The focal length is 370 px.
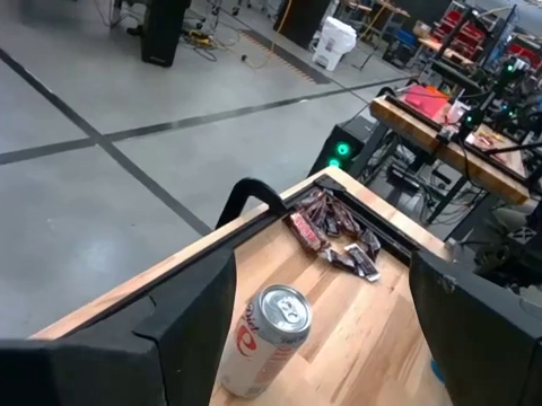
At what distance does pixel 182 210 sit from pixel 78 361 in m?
1.92

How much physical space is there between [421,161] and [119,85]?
2.40 m

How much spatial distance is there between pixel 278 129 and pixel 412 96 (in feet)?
4.72

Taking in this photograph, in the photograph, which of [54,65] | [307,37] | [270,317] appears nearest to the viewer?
[270,317]

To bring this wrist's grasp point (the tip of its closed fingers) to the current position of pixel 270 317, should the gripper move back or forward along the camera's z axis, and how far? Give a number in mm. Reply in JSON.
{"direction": "forward", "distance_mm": 223}

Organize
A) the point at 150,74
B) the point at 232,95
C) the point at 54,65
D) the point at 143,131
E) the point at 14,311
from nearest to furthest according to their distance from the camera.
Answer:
the point at 14,311 < the point at 143,131 < the point at 54,65 < the point at 150,74 < the point at 232,95

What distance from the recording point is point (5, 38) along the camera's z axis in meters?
2.56

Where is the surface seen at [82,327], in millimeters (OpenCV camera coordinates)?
(-187, 125, 373)

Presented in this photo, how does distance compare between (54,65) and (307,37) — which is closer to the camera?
(54,65)

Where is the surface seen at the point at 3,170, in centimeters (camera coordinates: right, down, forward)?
(-117.3, -14.2, 167.3)

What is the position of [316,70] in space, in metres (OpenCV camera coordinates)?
(0.655, -1.882, 5.168)

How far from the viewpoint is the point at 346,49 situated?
5182mm

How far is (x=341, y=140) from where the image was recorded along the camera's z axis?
2.24 m

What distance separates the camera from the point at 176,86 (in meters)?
3.03

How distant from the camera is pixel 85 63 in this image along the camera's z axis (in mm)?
2722

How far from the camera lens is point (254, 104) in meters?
3.37

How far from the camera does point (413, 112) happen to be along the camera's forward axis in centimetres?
171.4

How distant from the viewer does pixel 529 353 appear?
59mm

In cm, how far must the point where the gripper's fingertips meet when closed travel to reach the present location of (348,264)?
53.1

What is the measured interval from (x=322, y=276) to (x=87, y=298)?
43.12 inches

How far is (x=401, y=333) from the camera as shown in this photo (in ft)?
1.81

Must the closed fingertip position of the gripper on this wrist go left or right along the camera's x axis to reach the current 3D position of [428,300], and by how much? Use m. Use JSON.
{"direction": "right", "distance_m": 0.024}

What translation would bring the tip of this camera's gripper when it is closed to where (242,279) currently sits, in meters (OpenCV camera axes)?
(-0.057, 0.087, 0.409)

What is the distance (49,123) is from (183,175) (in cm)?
75.3

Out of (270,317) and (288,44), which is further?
(288,44)

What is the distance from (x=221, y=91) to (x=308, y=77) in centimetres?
184.6
